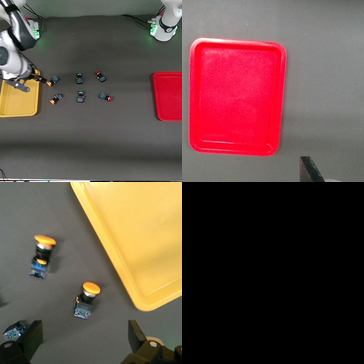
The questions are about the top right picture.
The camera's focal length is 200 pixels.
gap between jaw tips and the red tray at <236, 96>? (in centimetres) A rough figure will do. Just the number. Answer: 45
